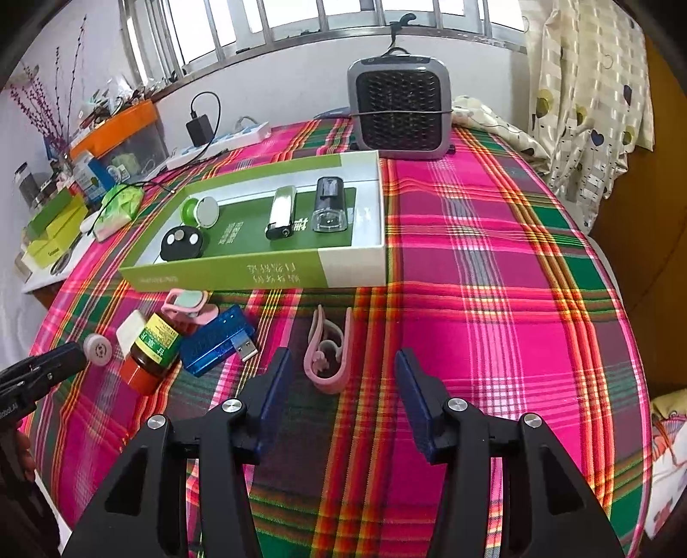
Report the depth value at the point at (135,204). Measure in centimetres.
34.5 centimetres
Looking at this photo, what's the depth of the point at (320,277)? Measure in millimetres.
166 millimetres
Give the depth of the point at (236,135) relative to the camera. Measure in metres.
0.433 metres
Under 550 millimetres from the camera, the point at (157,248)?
yep
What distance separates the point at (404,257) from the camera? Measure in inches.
7.1 inches
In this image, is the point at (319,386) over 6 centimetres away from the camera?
yep
